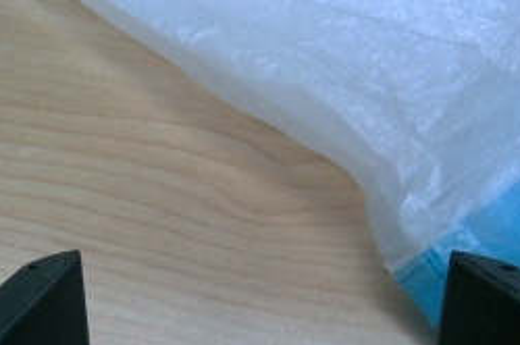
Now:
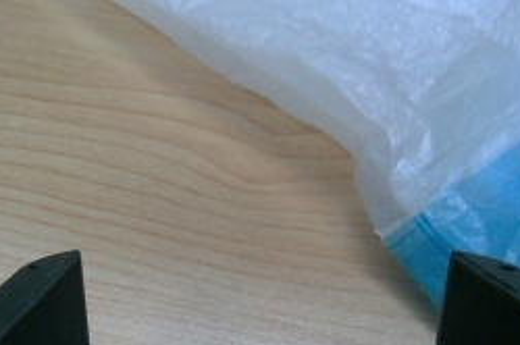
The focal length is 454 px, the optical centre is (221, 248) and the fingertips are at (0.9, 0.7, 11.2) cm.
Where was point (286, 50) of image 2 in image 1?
[293, 83]
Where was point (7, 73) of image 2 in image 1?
[17, 103]
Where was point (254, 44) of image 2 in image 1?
[261, 76]
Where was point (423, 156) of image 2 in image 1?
[432, 190]
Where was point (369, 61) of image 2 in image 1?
[376, 92]
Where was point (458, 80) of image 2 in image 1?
[467, 110]
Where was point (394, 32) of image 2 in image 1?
[401, 61]
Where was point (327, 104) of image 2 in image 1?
[336, 137]
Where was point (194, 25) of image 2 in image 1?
[202, 57]
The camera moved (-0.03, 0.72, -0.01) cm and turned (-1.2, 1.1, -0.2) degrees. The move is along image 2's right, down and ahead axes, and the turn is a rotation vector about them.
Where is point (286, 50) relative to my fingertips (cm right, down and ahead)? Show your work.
Match in image 1: (293, 83)
Lens distortion: small
Corrected for the turn = (293, 83) rotated by (1.2, -1.1, 0.2) degrees = (285, 73)
Shift in y = 73 - 50 = 23 px
Pixels from centre = 73 - 248 = -175 px
Depth = (focal length * move down - pixels from centre * move ahead) / shift = (454 * 0.72 - (-175) * (-0.01)) / 23 = (326.88 - 1.75) / 23 = 325.13 / 23 = 14.1 cm
Right of the camera = (x - centre x) * depth / focal length = (286 - 221) * 14.1 / 454 = 2.0 cm
Down from the camera = (y - centre y) * depth / focal length = (50 - 248) * 14.1 / 454 = -6.1 cm
Offset = (right, down, depth) - fingertips = (2.0, -6.1, 14.1) - (0.9, 0.7, 11.2) = (1.1, -6.8, 2.9) cm
Between the fingers? no
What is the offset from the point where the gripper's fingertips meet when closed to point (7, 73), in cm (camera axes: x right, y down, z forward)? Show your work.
Match in image 1: (17, 103)
Lens distortion: small
Corrected for the turn = (17, 103) rotated by (1.2, -1.1, 0.2) degrees = (5, 90)
Shift in y = 90 - 73 = 17 px
Pixels from centre = 90 - 248 = -158 px
Depth = (focal length * move down - pixels from centre * move ahead) / shift = (454 * 0.72 - (-158) * (-0.01)) / 17 = (326.88 - 1.58) / 17 = 325.3 / 17 = 19.1 cm
Right of the camera = (x - centre x) * depth / focal length = (7 - 221) * 19.1 / 454 = -9.0 cm
Down from the camera = (y - centre y) * depth / focal length = (73 - 248) * 19.1 / 454 = -7.4 cm
Offset = (right, down, depth) - fingertips = (-9.0, -7.4, 19.1) - (0.9, 0.7, 11.2) = (-9.9, -8.1, 7.9) cm
Between the fingers? no
